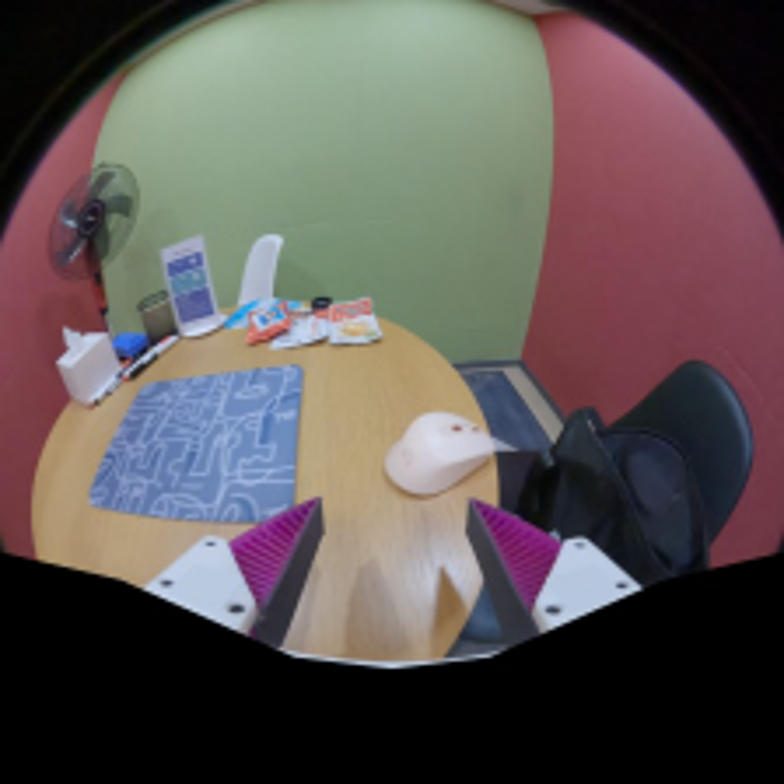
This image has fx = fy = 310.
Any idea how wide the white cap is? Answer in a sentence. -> For the white cap, the width is 6.7 cm.
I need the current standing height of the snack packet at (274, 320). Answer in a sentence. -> As it sits, the snack packet at (274, 320) is 3.2 cm tall.
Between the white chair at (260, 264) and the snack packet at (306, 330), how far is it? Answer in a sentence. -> A straight line from the snack packet at (306, 330) to the white chair at (260, 264) would be 59.9 cm long.
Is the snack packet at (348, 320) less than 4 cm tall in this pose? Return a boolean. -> True
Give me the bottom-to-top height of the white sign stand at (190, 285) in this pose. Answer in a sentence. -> As it sits, the white sign stand at (190, 285) is 18.1 cm tall.
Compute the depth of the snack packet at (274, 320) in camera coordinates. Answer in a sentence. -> Seen from the camera, the snack packet at (274, 320) lies at a depth of 50.6 cm.
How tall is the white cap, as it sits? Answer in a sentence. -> In this pose, the height of the white cap is 4.6 cm.
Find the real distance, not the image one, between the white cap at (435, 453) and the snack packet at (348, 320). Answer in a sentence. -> A string stretched from the white cap at (435, 453) to the snack packet at (348, 320) would measure 35.6 cm.
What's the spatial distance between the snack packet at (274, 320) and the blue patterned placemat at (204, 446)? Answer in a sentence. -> The Euclidean distance from the snack packet at (274, 320) to the blue patterned placemat at (204, 446) measures 27.8 cm.
